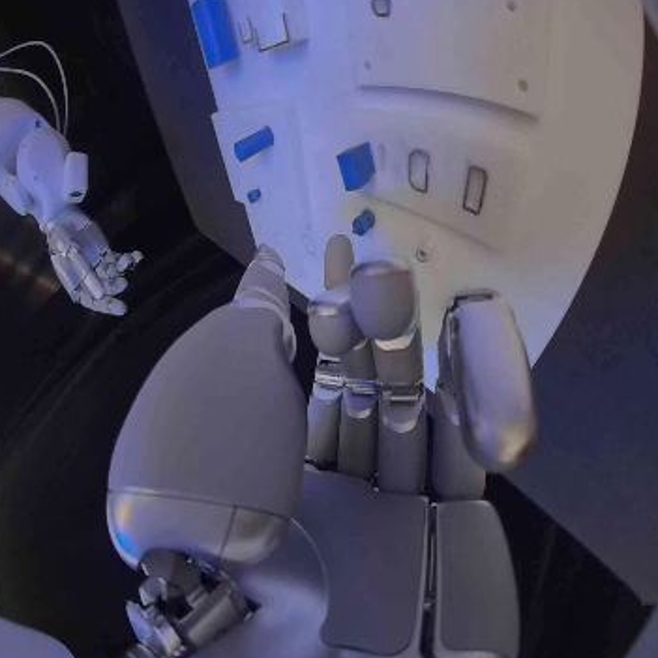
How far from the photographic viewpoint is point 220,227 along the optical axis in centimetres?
43.9

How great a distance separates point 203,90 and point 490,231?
1.107ft

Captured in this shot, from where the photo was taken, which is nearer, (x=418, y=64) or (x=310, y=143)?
(x=418, y=64)

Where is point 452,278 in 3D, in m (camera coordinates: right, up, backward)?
(0.092, 0.029, -0.179)

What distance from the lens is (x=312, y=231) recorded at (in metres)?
0.265

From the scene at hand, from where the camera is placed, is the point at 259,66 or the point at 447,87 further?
the point at 259,66

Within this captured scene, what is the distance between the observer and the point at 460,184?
131 millimetres

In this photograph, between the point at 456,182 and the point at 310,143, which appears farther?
the point at 310,143

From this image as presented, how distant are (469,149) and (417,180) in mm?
39

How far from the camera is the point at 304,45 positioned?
0.473 feet

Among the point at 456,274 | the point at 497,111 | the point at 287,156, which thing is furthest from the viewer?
the point at 287,156

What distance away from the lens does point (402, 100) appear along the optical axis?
0.427ft

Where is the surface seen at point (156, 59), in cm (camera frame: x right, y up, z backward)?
(-26.5, 35.6, -26.2)

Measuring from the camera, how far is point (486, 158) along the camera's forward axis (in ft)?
0.367

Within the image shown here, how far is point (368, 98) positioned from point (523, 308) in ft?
0.492

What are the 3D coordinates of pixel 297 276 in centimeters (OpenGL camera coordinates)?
(-4.2, 5.6, -33.8)

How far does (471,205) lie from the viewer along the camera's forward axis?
13.3 cm

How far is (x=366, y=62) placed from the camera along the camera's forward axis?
0.122 metres

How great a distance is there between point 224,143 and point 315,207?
0.137 meters

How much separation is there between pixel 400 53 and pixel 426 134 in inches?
1.56

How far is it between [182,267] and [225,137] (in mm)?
715

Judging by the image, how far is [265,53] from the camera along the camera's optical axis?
0.166 m

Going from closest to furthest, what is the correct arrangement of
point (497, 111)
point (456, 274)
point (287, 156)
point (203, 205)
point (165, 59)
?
point (497, 111) < point (456, 274) < point (287, 156) < point (165, 59) < point (203, 205)
